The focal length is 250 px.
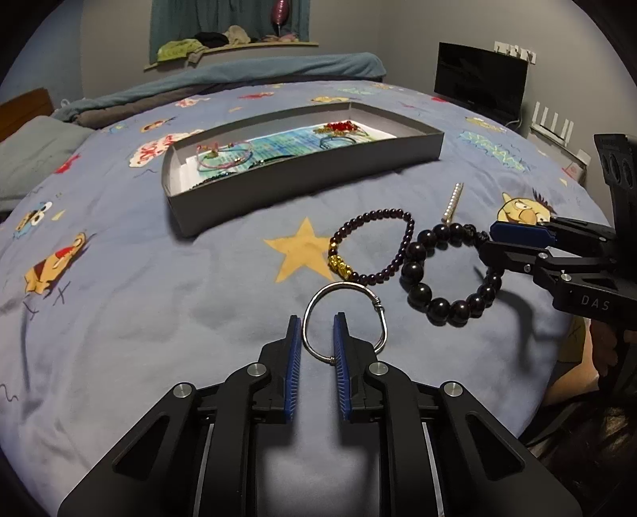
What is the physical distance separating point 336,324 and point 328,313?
15mm

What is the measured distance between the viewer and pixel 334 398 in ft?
0.336

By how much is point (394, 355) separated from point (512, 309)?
100 mm

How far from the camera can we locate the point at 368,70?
101.8 cm

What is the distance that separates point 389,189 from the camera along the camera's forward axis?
7.88 inches

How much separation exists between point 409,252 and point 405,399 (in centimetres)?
10.5

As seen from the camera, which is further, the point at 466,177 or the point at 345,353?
the point at 466,177

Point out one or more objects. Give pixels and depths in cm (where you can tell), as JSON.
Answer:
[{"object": "large black bead bracelet", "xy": [446, 275]}, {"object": "grey box", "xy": [303, 187], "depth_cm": 18.8}, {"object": "pearl hairpin", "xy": [452, 203], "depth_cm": 18.2}, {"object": "black monitor", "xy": [480, 76]}, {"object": "silver bangle", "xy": [305, 323]}, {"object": "blue cartoon bedspread", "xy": [159, 298], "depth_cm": 12.2}]

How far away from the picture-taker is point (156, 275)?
0.437ft

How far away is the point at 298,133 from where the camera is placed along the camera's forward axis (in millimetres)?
317

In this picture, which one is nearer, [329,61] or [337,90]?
[337,90]

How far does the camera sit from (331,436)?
0.090 m

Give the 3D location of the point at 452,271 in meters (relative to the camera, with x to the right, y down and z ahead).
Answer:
(0.091, 0.006, 0.150)

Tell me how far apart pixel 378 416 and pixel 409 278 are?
93 millimetres

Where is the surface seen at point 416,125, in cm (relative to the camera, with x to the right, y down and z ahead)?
(12.8, -17.9, 26.7)

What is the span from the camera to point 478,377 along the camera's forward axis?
0.340 feet

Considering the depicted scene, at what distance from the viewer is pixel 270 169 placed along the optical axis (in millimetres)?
165

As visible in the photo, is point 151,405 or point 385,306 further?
point 385,306
